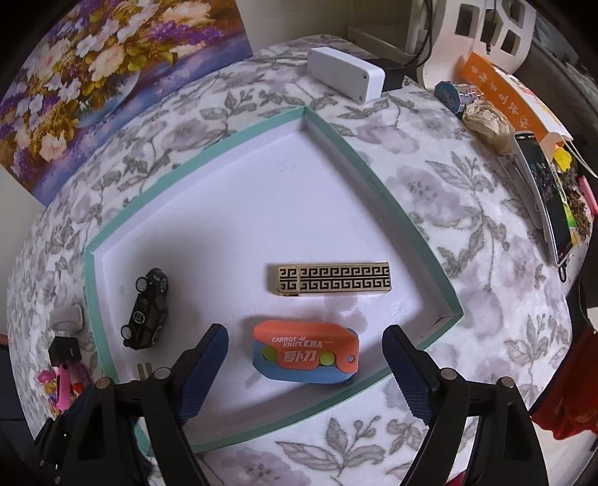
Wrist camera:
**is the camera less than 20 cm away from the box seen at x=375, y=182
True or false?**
True

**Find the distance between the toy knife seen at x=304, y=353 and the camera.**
Estimated at 13.8 cm.

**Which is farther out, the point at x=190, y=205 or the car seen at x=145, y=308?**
It would be the point at x=190, y=205.

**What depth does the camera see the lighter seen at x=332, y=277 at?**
15.5 cm from the camera.

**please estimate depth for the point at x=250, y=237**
Around 18.6 cm.

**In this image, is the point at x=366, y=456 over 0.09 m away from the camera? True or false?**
True

